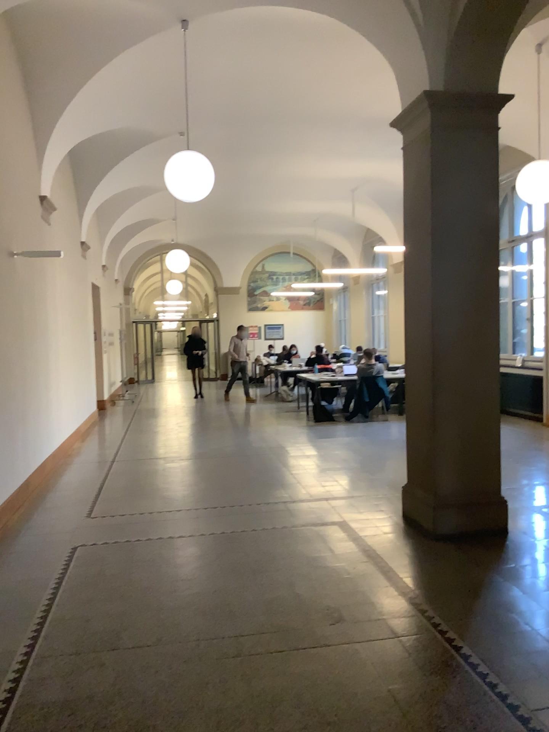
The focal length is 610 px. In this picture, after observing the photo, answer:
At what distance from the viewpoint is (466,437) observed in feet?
15.0

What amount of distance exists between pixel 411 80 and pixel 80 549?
4.38m

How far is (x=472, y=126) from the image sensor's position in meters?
4.48

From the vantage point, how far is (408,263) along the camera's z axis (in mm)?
4871

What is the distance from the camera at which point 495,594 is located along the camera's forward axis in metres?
3.51

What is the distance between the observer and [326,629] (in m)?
3.15

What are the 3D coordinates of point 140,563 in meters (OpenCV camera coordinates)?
(-0.90, 1.39, 4.11)

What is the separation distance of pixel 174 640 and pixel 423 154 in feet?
12.3

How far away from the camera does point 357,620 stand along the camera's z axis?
324cm

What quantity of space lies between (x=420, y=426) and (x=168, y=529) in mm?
2167

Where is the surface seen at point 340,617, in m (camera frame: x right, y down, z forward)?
(0.36, 1.40, 3.27)

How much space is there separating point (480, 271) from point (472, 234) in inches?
11.1

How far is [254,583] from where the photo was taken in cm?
375

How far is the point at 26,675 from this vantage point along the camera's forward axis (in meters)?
2.81

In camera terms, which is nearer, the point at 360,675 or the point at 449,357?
the point at 360,675

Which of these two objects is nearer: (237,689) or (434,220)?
(237,689)

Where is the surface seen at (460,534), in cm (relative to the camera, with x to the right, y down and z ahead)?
(139, 131, 451)

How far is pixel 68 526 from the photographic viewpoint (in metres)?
4.93

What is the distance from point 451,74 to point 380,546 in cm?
347

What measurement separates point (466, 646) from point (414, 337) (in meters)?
2.46
